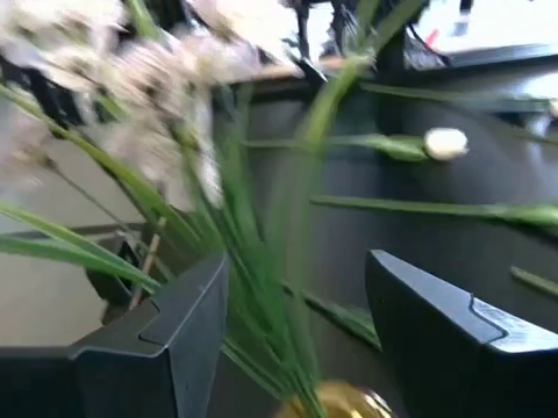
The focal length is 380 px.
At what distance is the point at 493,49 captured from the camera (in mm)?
687

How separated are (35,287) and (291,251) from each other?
5.089 ft

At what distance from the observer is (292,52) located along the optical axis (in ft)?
2.116

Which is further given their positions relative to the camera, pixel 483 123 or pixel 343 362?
pixel 483 123

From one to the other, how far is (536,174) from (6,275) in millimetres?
1918

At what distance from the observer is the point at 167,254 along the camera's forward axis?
1.322 feet

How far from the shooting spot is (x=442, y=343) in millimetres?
71

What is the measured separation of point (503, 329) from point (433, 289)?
17 mm

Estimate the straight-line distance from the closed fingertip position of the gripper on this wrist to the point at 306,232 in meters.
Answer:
0.294

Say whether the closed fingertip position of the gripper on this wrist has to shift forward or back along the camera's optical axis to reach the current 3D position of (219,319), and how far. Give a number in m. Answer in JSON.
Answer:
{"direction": "back", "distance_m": 0.019}

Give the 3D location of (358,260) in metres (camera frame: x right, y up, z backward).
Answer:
(0.076, -0.049, -0.363)

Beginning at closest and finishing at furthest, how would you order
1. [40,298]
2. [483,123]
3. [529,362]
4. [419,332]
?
[529,362] → [419,332] → [483,123] → [40,298]

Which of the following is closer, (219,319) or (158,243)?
(219,319)

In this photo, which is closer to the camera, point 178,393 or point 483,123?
point 178,393

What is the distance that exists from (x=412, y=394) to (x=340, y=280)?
26.7cm

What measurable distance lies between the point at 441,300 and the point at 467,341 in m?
0.012

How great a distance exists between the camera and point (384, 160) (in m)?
0.488

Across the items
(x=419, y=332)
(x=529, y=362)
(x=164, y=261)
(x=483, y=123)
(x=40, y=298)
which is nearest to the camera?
(x=529, y=362)

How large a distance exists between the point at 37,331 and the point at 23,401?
161.9 cm

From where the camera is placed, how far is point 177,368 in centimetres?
6.0

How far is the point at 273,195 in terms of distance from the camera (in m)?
0.460

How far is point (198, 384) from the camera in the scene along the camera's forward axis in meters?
0.074

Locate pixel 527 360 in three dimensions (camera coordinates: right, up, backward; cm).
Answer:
(3.5, -2.1, -5.3)

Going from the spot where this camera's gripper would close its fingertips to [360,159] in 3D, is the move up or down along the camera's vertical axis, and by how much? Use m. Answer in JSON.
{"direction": "up", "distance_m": 0.082}

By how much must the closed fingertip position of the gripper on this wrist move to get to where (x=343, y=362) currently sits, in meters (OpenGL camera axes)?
(0.041, -0.098, -0.176)

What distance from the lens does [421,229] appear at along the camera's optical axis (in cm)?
38.5

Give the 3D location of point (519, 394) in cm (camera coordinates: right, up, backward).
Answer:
(3.4, -2.6, -5.4)
